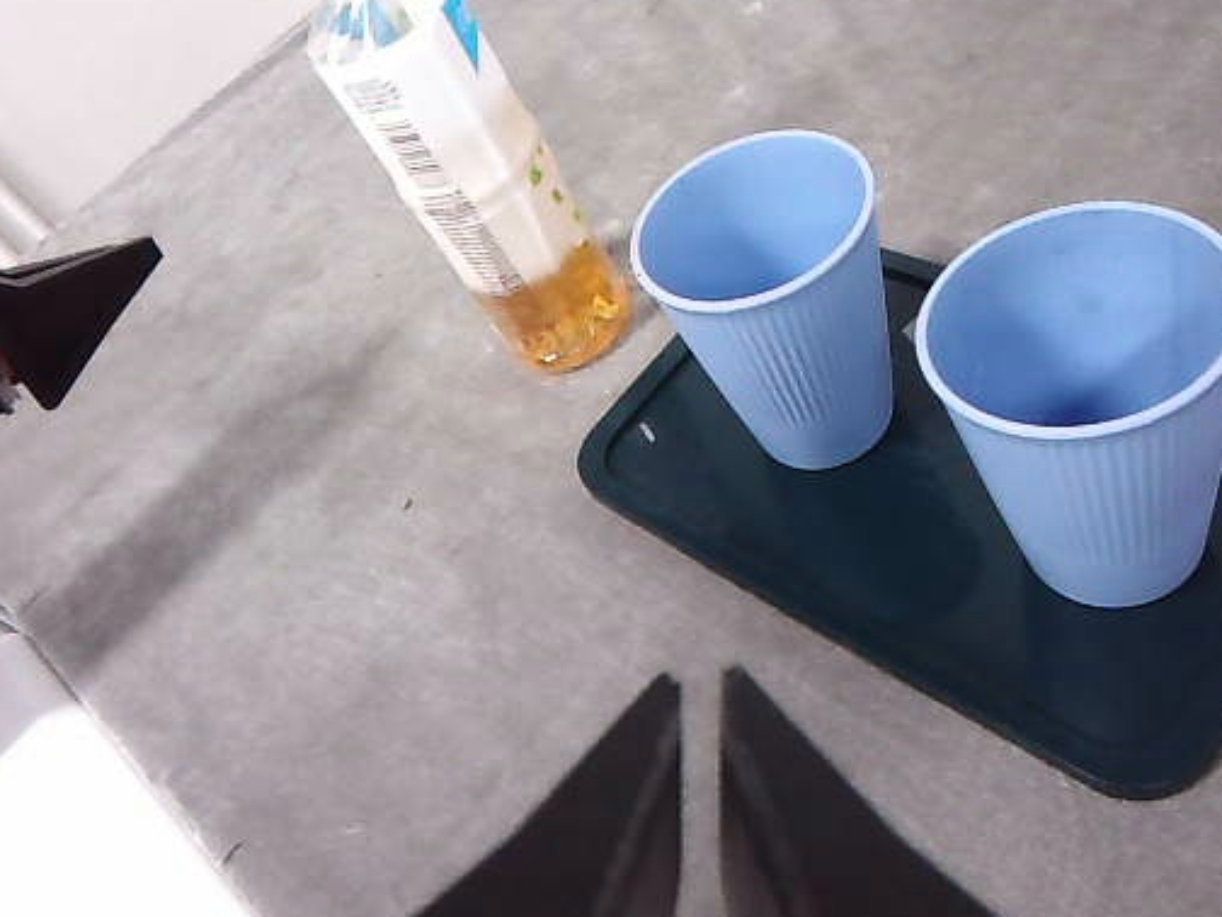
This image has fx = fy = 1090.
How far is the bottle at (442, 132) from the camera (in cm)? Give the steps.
True size ≈ 5.8 cm
Endpoints: (386, 171), (511, 87)
Size in pixels = √((511 − 386)² + (171 − 87)²) = 151 px
Depth = focal length × true size ÷ size in pixels = 1090 × 5.8 ÷ 151 = 41.9 cm
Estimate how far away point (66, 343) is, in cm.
44.2
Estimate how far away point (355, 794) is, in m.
0.414
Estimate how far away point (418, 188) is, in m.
0.430
